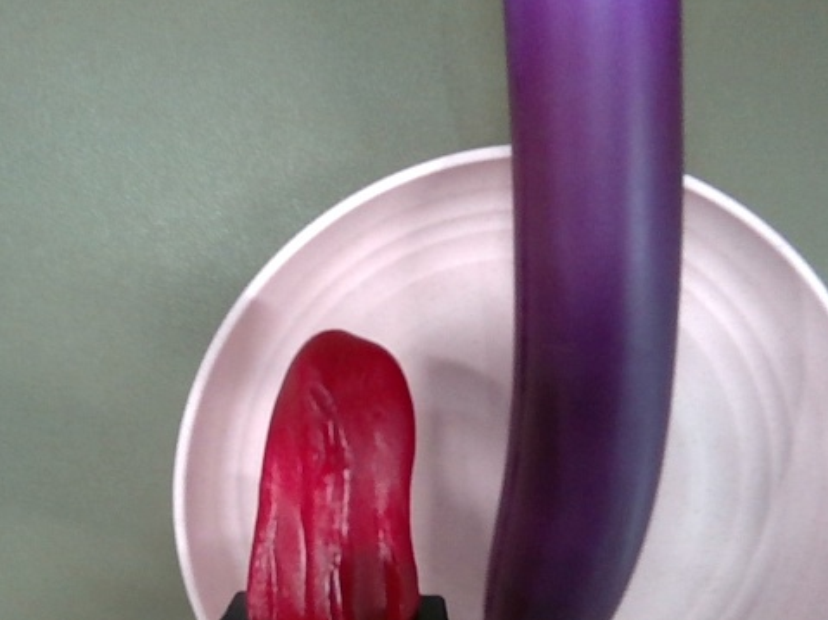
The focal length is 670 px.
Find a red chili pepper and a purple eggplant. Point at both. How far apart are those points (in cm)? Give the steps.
Red chili pepper: at (332, 591), depth ≈ 12.9 cm
Purple eggplant: at (593, 47), depth ≈ 13.3 cm
Offset across the image ≈ 12.0 cm
Depth offset = 13.3 - 12.9 = 0.4 cm
Total distance = √(offset across the image² + depth offset²) = √(12.0² + 0.4²) = 12.0 cm
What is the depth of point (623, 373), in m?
0.15
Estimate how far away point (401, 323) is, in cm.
19.7
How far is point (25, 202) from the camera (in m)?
0.20
